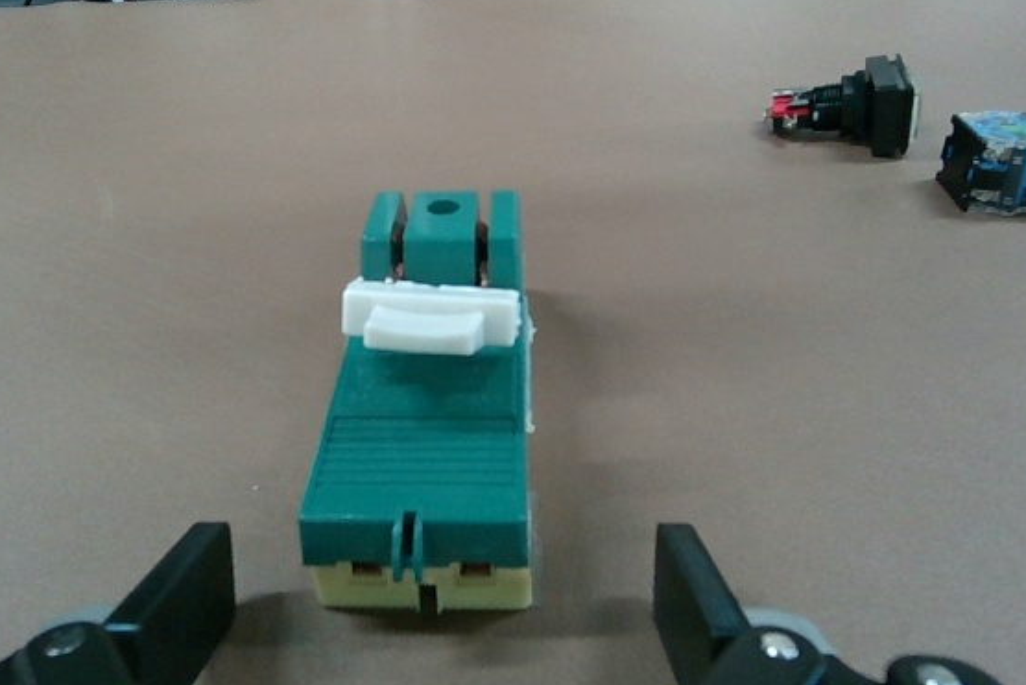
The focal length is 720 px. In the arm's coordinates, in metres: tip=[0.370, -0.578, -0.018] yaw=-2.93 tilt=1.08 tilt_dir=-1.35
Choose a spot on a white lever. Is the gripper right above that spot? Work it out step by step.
White lever: at (421, 314)
Spot straight below the gripper: (442, 566)
Offset right in the picture ≈ -0.001 m
Offset up in the picture ≈ 0.020 m
Picture right, in the arm's axes = (cos(yaw), sin(yaw)) = (cos(-2.93), sin(-2.93)) = (-0.978, -0.210)
Picture up, in the arm's axes = (-sin(yaw), cos(yaw)) = (0.210, -0.978)
Move = offset right × picture right + offset up × picture up = -0.001 × (-0.978, -0.210) + 0.020 × (0.210, -0.978) = (0.005, -0.019) m
New position = tip + move = (0.370, -0.578) + (0.005, -0.019) = (0.375, -0.597) m
Distance to move = √(0.005² + (-0.019)²) = 0.01965 m
Lined up (within 0.02 m)? 0.01965 < 0.02, so yes
